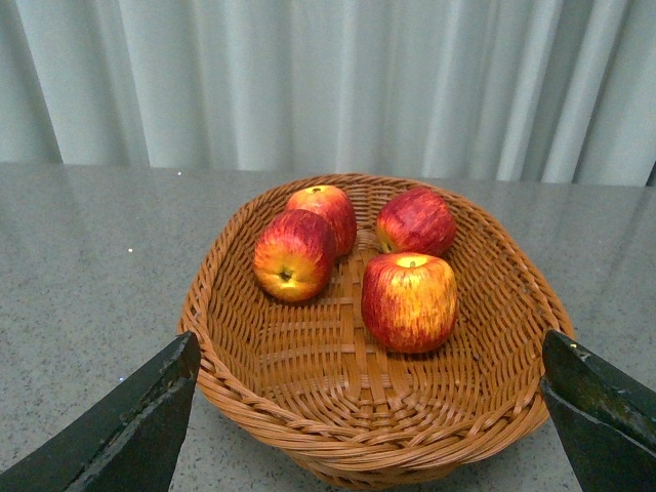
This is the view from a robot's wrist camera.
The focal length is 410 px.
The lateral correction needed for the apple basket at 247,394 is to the left.
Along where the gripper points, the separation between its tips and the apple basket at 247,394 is 5.3 cm.
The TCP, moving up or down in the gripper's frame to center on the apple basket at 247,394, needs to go 8.1 cm down.
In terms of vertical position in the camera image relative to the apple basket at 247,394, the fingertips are further up.
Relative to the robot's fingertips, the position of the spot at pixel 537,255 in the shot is higher.
